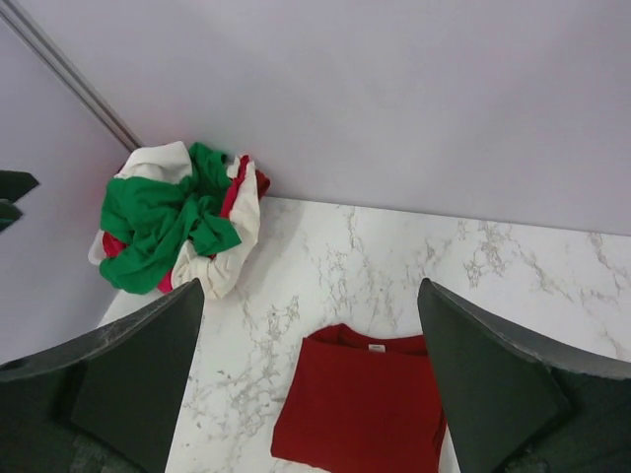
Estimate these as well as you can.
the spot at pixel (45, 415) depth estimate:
63 millimetres
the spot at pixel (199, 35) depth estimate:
573 millimetres
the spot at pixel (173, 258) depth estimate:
700 millimetres
